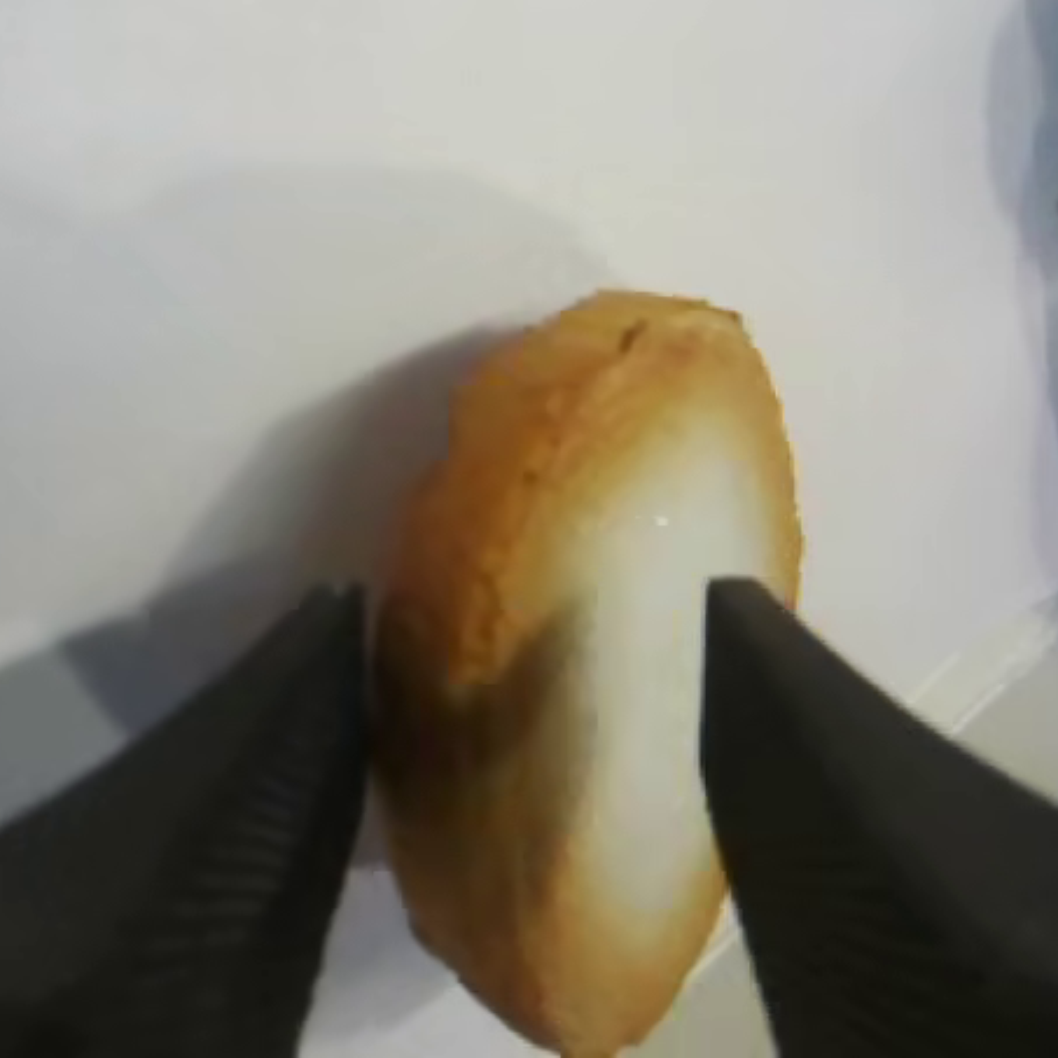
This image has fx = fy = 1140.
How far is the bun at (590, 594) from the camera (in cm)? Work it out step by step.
True size ~ 8.3 cm
Endpoints: (492, 1009), (661, 295)
Size in the image = sqrt((661 - 492)**2 + (1009 - 295)**2) = 734 px
Distance from the camera = focal length * true size / size in the image = 1140 * 8.3 / 734 = 12.9 cm
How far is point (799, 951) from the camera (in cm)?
8.9
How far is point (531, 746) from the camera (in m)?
0.119
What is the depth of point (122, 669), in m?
0.132
